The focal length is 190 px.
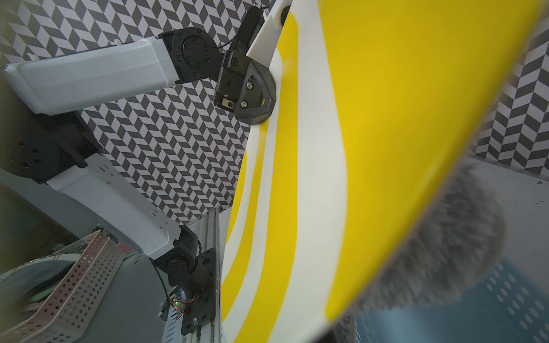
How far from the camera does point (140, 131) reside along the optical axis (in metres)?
0.563

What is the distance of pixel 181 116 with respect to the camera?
0.576m

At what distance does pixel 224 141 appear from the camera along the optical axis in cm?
64.0

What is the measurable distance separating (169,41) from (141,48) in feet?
0.126

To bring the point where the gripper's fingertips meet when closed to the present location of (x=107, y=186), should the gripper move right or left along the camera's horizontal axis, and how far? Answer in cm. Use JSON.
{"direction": "left", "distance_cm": 28.5}

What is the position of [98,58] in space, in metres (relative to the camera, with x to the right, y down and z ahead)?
(-0.241, -0.144, 0.252)

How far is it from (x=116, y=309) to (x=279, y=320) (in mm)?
678

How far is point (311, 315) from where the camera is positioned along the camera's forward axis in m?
0.054

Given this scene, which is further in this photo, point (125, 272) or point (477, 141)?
point (125, 272)

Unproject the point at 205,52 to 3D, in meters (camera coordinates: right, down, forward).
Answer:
(-0.119, -0.179, 0.296)

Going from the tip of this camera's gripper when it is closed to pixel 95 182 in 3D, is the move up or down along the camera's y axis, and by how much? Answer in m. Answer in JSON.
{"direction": "up", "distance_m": 0.043}

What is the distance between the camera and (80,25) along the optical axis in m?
0.442

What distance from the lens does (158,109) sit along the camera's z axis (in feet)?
1.813

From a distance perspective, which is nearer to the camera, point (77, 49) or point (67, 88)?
point (67, 88)

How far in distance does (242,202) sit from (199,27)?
0.534 meters

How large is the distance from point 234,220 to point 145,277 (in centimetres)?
56.5

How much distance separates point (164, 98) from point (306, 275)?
639 mm

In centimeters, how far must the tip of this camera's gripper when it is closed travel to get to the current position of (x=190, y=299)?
44.6

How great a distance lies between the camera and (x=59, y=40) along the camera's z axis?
44.4 cm

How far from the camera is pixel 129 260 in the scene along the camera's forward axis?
2.094 feet

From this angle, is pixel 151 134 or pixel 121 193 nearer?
pixel 121 193

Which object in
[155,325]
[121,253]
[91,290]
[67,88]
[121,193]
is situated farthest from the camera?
[121,253]

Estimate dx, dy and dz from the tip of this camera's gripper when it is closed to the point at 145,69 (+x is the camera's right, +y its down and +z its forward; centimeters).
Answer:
(-20.3, -19.4, 18.1)

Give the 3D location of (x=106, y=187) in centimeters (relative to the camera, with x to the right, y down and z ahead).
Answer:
(-28.1, 1.6, 30.6)

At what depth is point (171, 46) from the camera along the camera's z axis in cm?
27.9

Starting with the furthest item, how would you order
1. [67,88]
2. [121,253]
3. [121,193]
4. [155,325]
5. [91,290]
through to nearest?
[121,253]
[91,290]
[155,325]
[121,193]
[67,88]

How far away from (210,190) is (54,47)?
49.4cm
